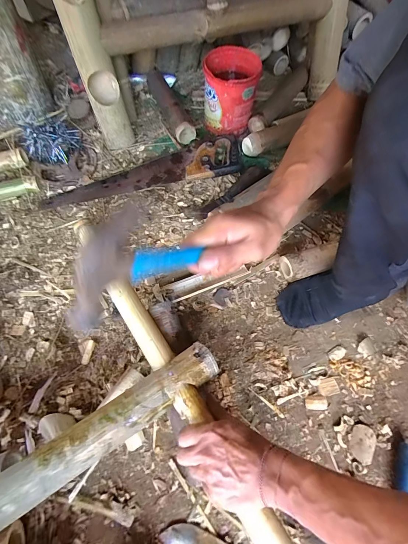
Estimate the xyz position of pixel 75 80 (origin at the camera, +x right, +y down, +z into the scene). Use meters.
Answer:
(-0.378, -0.562, 0.801)

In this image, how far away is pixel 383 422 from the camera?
467 millimetres

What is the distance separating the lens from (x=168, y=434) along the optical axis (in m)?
0.447

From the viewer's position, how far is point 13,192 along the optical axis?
52.8 cm

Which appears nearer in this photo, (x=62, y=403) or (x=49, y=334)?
(x=62, y=403)

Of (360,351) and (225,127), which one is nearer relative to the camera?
(360,351)

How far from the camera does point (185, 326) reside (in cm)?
53.0

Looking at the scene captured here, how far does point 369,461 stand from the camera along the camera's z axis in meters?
0.435

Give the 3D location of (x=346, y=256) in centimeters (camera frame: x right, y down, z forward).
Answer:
(19.4, -2.1, 37.0)

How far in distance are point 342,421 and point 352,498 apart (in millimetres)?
258

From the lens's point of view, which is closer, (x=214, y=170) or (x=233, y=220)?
(x=233, y=220)

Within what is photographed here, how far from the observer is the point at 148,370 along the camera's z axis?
48.4 cm

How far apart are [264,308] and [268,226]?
0.988 feet

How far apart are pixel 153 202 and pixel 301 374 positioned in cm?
49.2

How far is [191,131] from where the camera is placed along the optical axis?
0.729m

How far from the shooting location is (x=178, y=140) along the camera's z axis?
2.320 ft

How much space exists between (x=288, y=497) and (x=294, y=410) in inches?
8.06

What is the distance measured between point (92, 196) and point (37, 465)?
20.78 inches

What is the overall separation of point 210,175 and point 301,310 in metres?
0.382

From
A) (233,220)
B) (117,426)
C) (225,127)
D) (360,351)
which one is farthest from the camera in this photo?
(225,127)

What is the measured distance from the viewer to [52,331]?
0.519 metres

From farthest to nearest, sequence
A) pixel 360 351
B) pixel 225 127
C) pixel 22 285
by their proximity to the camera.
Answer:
pixel 225 127 → pixel 22 285 → pixel 360 351

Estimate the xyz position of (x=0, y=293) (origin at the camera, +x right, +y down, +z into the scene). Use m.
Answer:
(-0.416, 0.044, 0.558)
